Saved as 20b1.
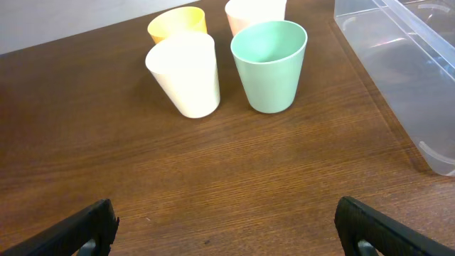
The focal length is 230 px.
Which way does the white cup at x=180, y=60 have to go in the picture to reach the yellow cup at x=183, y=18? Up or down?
up
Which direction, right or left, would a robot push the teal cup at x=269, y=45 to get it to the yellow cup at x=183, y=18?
left
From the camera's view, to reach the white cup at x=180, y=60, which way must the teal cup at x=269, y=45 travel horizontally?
left
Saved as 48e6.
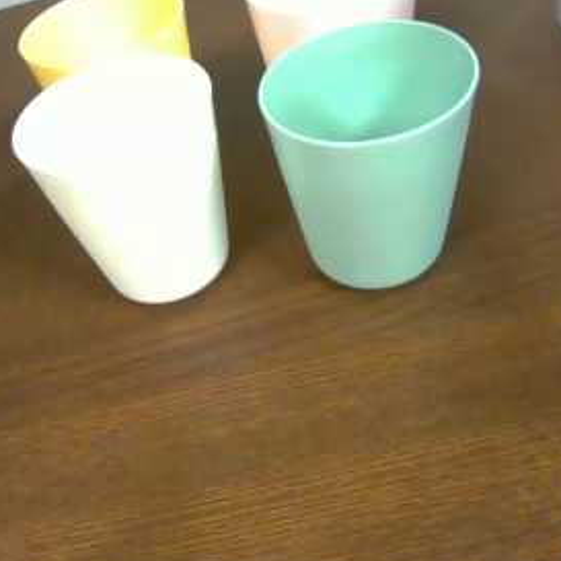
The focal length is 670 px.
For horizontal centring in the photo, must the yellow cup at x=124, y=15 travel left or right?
right
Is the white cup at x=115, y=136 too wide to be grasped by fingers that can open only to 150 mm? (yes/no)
no
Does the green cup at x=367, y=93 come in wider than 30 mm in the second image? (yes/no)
yes
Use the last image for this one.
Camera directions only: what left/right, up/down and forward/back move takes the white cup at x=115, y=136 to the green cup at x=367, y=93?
right by 104 mm, up by 15 mm, back by 9 mm
